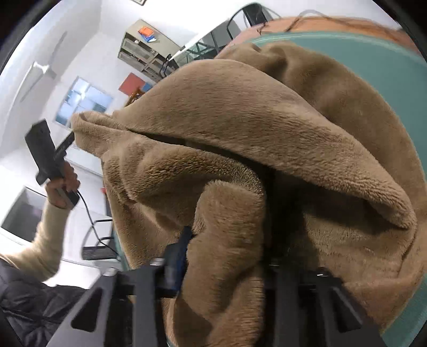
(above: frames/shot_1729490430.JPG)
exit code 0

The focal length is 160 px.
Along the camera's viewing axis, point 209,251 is 7 cm out.
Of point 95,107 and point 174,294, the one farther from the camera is point 95,107.
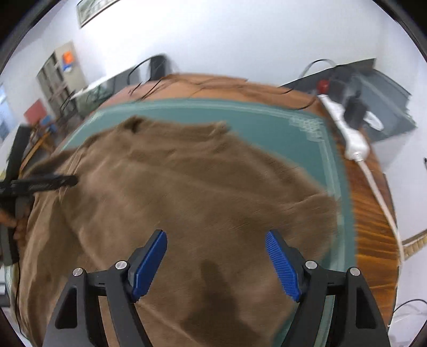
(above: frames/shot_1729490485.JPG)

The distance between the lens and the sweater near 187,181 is 20 cm.
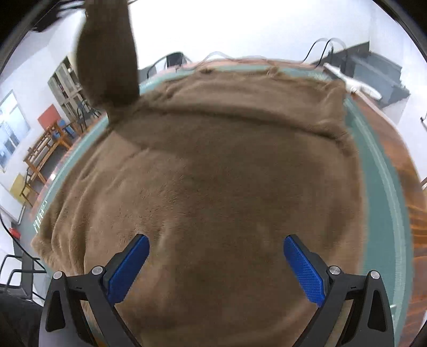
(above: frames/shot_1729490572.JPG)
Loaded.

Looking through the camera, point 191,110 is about 27 cm away.
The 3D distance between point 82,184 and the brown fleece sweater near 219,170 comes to 24 cm.
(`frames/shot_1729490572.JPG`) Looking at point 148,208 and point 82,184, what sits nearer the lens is point 148,208.
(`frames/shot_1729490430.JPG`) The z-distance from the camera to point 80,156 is 319 cm.
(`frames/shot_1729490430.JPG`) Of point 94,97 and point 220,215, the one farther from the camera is point 94,97.
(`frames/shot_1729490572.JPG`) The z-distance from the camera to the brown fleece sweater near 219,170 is 18 cm.
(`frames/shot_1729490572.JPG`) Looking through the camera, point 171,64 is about 169 cm away.
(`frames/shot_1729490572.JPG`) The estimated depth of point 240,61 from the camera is 54 cm.
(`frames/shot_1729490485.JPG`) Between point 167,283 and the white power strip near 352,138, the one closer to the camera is point 167,283.
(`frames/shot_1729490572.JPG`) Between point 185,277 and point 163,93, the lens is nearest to point 185,277.
